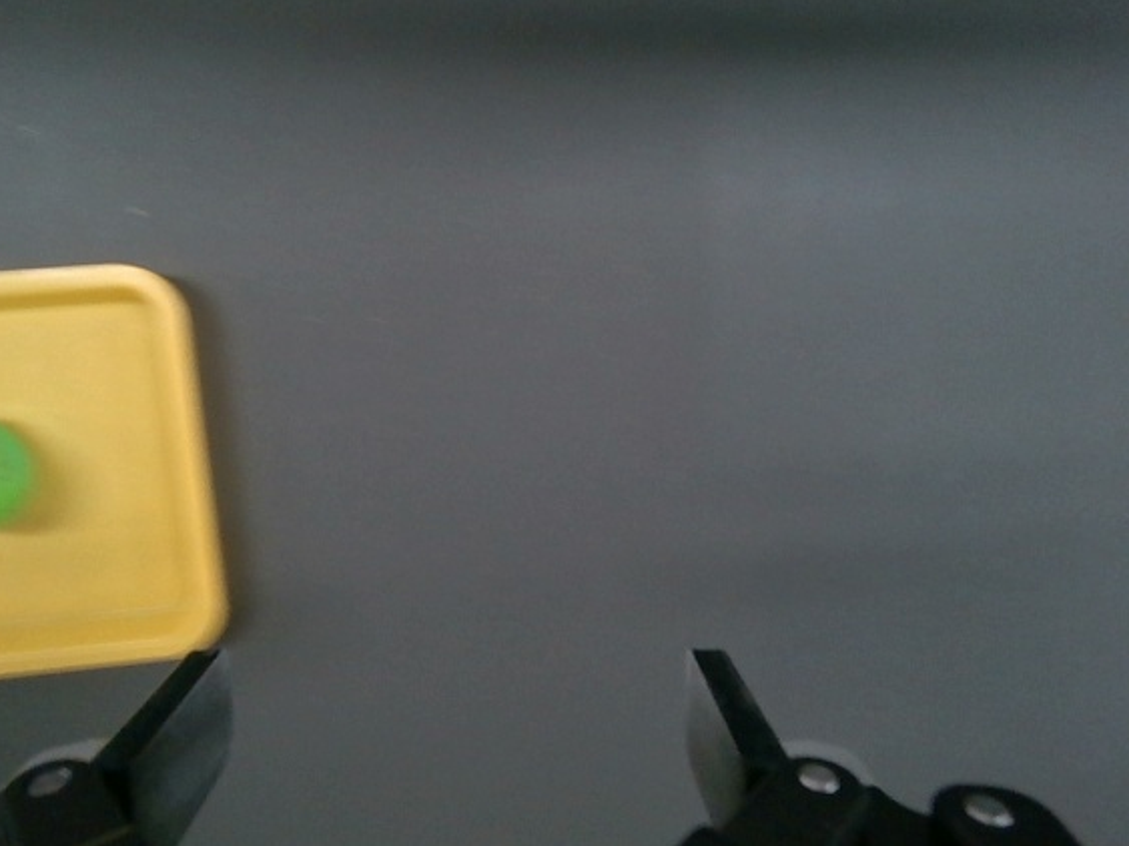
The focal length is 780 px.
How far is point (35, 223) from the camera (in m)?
0.51
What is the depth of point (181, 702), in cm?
12.8
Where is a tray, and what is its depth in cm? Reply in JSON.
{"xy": [73, 355], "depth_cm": 52.2}
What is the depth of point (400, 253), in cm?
53.5
